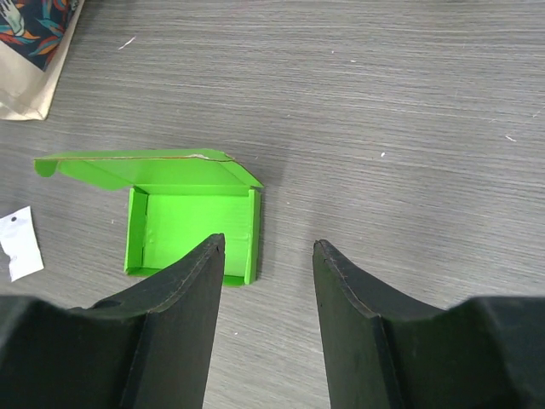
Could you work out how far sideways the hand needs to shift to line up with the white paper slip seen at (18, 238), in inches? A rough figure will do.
Roughly 12 inches to the left.
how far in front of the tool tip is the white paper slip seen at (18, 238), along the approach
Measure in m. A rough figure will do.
Something like 0.13 metres.
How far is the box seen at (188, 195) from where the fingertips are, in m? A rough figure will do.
That's about 0.20 metres.
